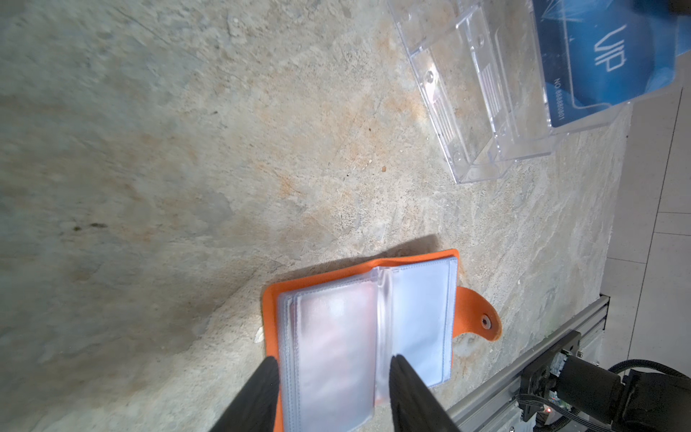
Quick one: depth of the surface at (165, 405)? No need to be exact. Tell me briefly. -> From where the picture was taken, the surface at (165, 405) is about 11 cm away.
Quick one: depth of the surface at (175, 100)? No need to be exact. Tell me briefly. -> From where the picture was taken, the surface at (175, 100) is about 10 cm away.
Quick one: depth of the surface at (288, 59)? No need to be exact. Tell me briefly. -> From where the picture was taken, the surface at (288, 59) is about 12 cm away.
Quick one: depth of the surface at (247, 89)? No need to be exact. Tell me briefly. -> From where the picture was taken, the surface at (247, 89) is about 11 cm away.
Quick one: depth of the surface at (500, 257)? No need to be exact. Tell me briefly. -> From where the picture was taken, the surface at (500, 257) is about 26 cm away.
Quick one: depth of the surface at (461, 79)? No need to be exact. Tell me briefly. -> From where the picture was taken, the surface at (461, 79) is about 19 cm away.
